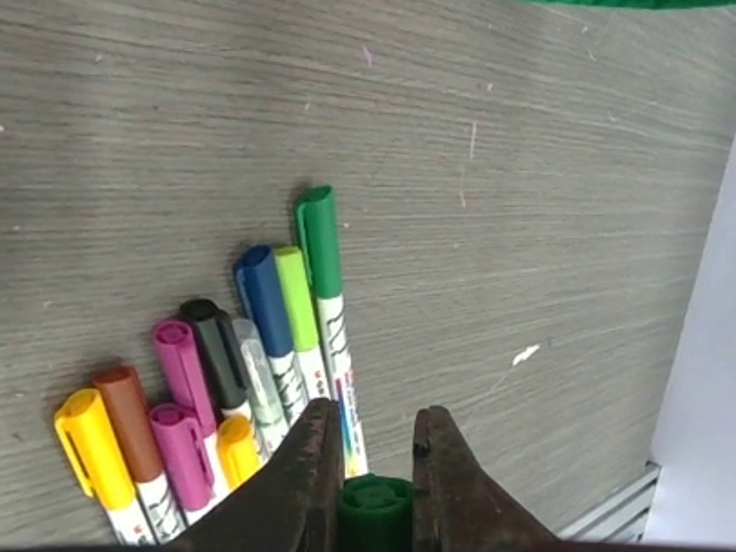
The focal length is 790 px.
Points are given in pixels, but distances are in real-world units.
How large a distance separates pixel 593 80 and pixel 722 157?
0.26m

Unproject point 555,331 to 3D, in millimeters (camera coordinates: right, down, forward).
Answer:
(114, 34, 474)

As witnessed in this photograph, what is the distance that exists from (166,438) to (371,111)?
0.466 ft

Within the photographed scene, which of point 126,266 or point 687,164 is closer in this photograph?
point 126,266

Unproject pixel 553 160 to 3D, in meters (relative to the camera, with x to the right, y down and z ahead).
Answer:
(0.098, -0.061, 0.418)

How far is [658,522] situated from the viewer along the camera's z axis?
726 millimetres

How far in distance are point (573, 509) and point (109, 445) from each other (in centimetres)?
43.6

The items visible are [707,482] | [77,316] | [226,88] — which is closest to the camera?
[77,316]

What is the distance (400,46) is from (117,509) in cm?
19.5

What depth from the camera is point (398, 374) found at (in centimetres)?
35.9

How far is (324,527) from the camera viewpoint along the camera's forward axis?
0.281 feet

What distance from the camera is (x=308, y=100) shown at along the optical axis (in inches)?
10.87

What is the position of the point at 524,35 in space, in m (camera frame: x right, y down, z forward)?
(0.072, -0.111, 0.368)

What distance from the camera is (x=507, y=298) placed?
16.47 inches

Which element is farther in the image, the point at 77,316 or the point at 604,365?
the point at 604,365

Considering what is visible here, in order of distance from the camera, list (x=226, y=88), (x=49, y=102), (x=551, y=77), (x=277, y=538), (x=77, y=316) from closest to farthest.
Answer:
(x=277, y=538)
(x=49, y=102)
(x=77, y=316)
(x=226, y=88)
(x=551, y=77)

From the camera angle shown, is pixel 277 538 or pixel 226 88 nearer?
pixel 277 538

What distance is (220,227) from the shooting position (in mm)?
260

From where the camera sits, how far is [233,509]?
90 millimetres

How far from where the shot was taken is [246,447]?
26.9cm

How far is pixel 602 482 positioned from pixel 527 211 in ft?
1.00

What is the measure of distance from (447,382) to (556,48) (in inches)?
6.85

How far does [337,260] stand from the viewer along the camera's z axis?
0.29m
